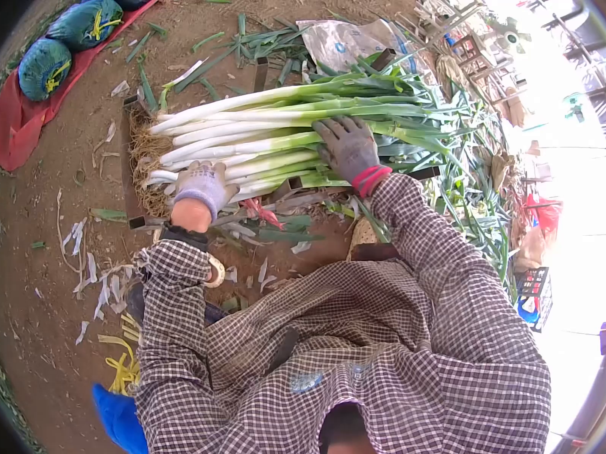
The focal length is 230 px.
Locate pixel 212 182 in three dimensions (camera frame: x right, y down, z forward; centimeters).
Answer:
(-12.6, -6.2, 30.3)

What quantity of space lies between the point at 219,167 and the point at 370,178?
0.849 feet

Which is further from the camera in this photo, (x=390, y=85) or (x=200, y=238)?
(x=390, y=85)

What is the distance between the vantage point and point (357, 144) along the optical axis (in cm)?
39.0

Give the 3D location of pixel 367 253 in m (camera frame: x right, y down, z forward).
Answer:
(0.218, 0.089, 0.759)

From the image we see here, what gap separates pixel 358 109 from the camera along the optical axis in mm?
405

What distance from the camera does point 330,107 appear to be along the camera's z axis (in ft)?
1.412

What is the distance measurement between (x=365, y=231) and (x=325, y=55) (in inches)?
32.07

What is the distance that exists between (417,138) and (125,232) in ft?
3.068

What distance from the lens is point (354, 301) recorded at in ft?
1.881

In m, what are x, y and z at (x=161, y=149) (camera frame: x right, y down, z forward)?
(-0.302, -0.165, 0.409)

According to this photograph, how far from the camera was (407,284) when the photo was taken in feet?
1.595

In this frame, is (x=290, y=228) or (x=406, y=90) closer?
(x=406, y=90)

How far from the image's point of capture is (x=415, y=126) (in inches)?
18.53

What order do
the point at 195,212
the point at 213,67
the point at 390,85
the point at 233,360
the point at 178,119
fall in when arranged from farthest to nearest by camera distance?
the point at 213,67 > the point at 390,85 > the point at 178,119 > the point at 233,360 > the point at 195,212

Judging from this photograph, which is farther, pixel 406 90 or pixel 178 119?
pixel 406 90

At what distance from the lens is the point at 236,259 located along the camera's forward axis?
75.6 centimetres

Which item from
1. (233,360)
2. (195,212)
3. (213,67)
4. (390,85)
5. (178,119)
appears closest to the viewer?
(195,212)

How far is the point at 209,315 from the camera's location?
0.332 meters

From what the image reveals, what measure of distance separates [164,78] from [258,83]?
1.845 feet

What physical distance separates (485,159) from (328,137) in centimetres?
147.3

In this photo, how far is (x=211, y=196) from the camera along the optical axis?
28.4 centimetres

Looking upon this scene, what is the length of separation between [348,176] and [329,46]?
894 millimetres
